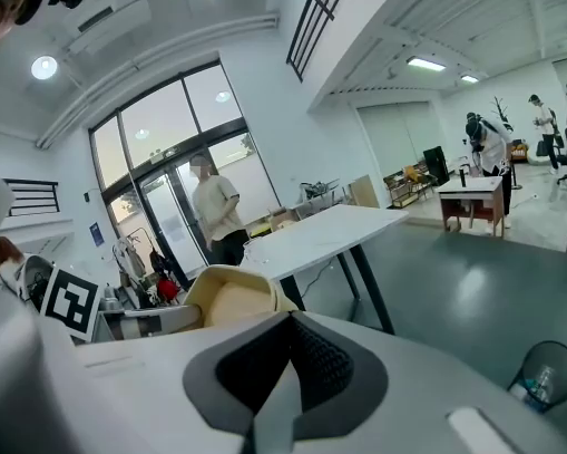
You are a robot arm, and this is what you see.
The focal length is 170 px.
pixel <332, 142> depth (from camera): 3.17 meters
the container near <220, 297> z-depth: 0.24 meters
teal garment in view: NO
